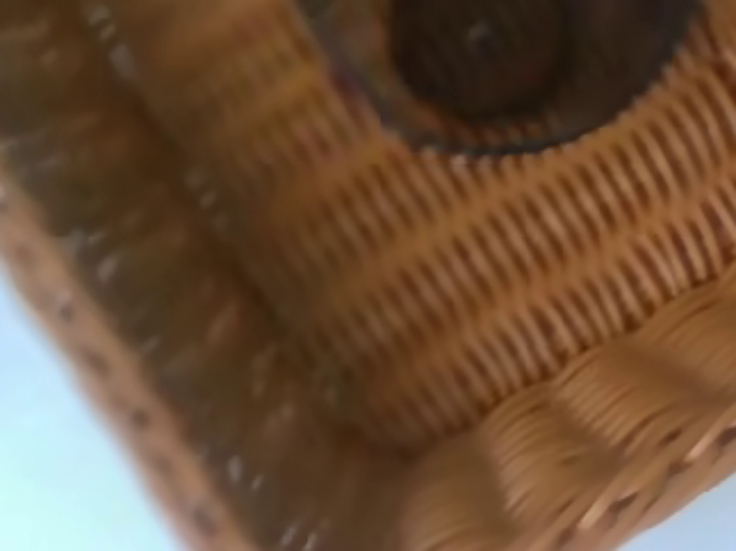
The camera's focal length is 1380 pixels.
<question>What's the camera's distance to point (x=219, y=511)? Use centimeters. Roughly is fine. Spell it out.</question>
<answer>twenty-nine centimetres</answer>
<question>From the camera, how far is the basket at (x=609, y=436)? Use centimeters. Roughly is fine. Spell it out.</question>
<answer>thirty centimetres</answer>
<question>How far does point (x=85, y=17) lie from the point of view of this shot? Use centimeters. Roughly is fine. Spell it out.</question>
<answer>thirty-four centimetres</answer>
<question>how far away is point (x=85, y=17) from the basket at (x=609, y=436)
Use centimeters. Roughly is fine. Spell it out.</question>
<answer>sixteen centimetres</answer>
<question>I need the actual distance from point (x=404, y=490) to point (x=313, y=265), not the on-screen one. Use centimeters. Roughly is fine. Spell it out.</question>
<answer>six centimetres</answer>
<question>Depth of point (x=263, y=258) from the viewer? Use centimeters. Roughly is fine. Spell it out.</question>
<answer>thirty-four centimetres</answer>
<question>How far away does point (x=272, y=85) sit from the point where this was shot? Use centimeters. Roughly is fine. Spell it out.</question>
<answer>thirty-four centimetres</answer>
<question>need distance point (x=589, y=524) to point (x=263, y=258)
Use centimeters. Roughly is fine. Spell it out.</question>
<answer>eleven centimetres</answer>
